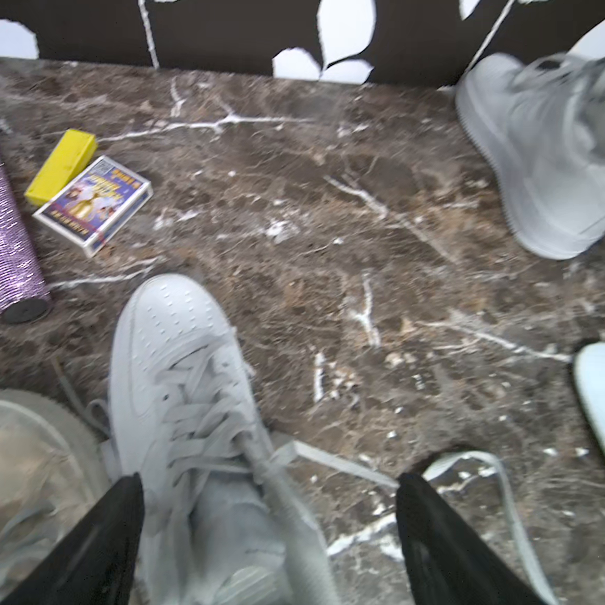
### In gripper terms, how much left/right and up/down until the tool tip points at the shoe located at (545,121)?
The planar move that aligns the end effector with the shoe located at (545,121) is 283 millimeters to the right and 71 millimeters up.

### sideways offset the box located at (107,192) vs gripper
In the left-right direction, the box located at (107,192) is displaced from the claw by 148 millimeters to the left.

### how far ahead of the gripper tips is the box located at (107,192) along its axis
In the gripper's forward direction, the gap from the tips to the box located at (107,192) measures 275 millimeters.

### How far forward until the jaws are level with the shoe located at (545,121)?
In the pointing direction, the distance still to close between the jaws and the shoe located at (545,121) is 323 millimeters.

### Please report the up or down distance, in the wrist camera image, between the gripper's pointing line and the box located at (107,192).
In the wrist camera image, the vertical offset of the box located at (107,192) from the gripper's pointing line is 15 millimeters up.

